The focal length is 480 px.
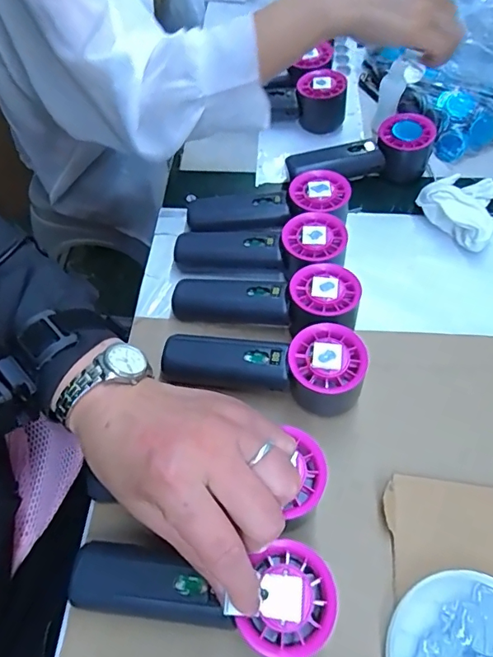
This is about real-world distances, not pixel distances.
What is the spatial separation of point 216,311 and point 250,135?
26.2 centimetres

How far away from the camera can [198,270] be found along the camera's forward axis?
451 mm

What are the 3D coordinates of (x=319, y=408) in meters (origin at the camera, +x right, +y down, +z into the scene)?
(0.056, 0.060, 0.384)

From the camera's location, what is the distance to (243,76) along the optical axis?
0.400 metres

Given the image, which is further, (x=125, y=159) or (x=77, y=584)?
(x=125, y=159)

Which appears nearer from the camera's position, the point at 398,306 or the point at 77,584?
the point at 77,584

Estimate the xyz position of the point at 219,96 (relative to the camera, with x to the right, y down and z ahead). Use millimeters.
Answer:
(-24, -209, 414)

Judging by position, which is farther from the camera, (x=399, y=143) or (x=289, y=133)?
(x=289, y=133)

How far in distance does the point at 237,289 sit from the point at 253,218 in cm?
9.0

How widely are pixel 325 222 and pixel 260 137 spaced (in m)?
0.195

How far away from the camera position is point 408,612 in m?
0.324

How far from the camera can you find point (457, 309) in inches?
17.73

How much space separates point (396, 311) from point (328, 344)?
0.129 m

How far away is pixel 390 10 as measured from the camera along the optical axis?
376 mm

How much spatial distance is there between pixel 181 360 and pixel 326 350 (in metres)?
0.114

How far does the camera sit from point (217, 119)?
1.451 feet

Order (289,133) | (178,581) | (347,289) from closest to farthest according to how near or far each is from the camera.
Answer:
(178,581), (347,289), (289,133)

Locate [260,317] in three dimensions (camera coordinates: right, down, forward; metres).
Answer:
(0.011, -0.011, 0.414)

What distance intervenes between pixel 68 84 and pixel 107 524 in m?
0.421

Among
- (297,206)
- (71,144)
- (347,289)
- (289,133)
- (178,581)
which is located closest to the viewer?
(178,581)

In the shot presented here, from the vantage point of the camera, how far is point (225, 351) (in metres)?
0.383

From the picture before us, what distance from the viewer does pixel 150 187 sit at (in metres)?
0.756

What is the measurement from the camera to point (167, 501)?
0.243m
